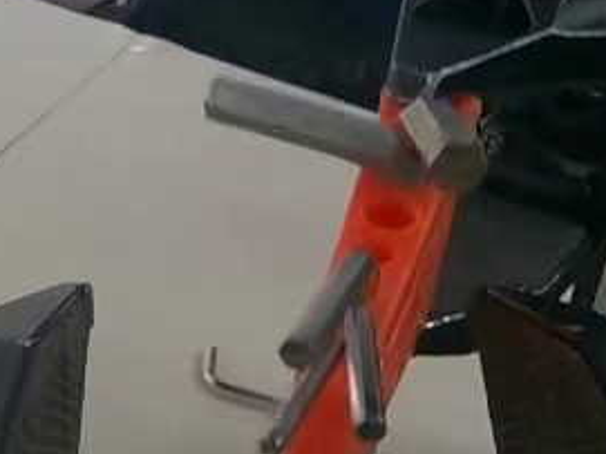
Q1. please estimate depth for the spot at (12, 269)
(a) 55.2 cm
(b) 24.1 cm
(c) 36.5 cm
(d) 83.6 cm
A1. (c) 36.5 cm

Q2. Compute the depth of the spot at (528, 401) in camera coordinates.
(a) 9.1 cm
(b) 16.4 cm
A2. (a) 9.1 cm

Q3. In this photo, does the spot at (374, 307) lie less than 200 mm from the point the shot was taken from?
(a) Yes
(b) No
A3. (a) Yes

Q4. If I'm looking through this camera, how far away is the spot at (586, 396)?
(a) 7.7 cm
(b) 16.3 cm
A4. (a) 7.7 cm

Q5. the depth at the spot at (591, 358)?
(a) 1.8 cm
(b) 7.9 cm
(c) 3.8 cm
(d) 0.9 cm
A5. (b) 7.9 cm

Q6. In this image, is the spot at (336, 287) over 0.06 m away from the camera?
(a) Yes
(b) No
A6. (a) Yes

